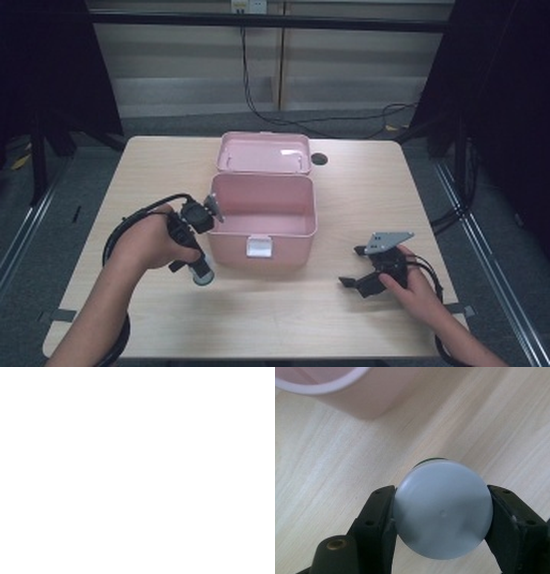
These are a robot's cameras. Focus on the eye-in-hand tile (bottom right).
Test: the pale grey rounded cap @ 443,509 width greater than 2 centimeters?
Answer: yep
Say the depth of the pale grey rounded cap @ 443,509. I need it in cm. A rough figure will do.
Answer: In this image, the depth of the pale grey rounded cap @ 443,509 is roughly 9 centimeters.
